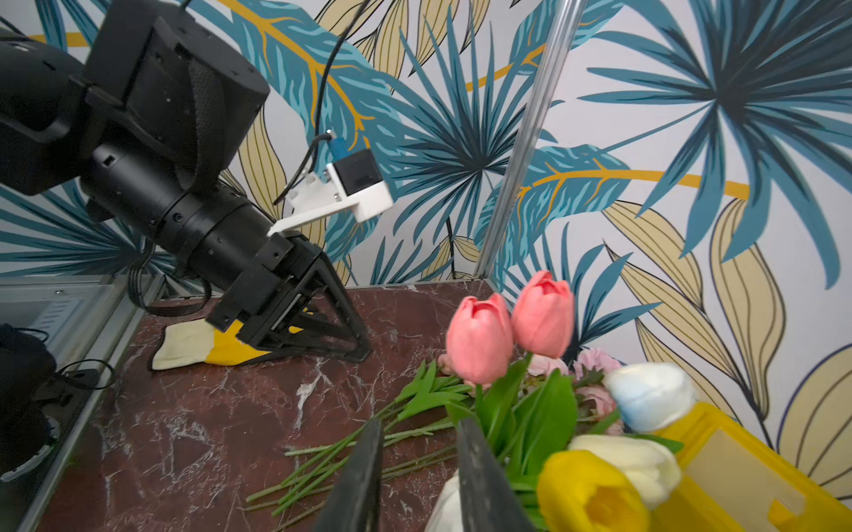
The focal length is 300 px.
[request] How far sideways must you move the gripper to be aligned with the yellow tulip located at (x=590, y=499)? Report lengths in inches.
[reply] right 2.5 inches
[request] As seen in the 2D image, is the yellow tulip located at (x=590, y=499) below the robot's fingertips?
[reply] yes
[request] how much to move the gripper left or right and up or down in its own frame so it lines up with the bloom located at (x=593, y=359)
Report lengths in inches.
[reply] right 9.8 inches, down 8.8 inches
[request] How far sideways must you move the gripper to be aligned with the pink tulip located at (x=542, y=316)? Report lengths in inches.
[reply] right 2.6 inches
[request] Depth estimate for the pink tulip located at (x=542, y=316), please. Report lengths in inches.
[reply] approximately 6.5 inches
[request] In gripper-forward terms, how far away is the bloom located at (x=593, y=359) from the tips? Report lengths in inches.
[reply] approximately 10.6 inches
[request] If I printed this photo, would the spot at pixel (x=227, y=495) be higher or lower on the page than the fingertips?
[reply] lower
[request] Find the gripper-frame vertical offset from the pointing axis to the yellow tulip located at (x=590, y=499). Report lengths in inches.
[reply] down 1.4 inches
